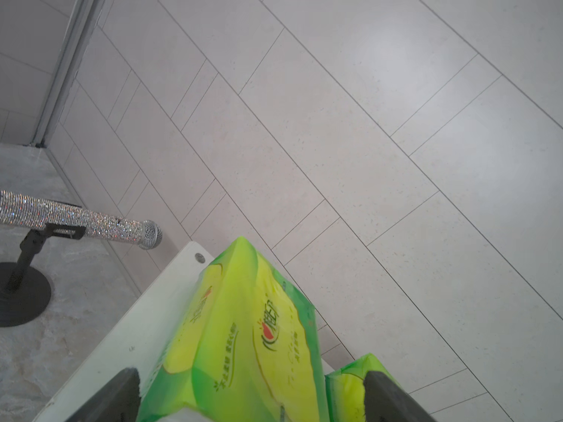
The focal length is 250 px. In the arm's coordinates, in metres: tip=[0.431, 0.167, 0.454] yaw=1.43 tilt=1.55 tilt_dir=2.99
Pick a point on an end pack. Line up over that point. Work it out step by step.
End pack: pixel (243, 330)
Where the gripper would land: (222, 403)
Offset right in the picture ≈ 0.007 m
Offset up in the picture ≈ 0.040 m
Picture right, in the arm's axes = (cos(yaw), sin(yaw)) = (cos(1.43), sin(1.43)) = (0.140, 0.990)
Picture up, in the arm's axes = (-sin(yaw), cos(yaw)) = (-0.990, 0.140)
Move = offset right · picture right + offset up · picture up = 0.007 · (0.140, 0.990) + 0.040 · (-0.990, 0.140) = (-0.039, 0.013) m
Goal = tip + move = (0.431, 0.167) + (-0.039, 0.013) = (0.392, 0.180) m
Distance to move = √((-0.039)² + 0.013²) = 0.041 m
Lined up before the move (within 0.02 m)? 0.041 ≥ 0.02, so no
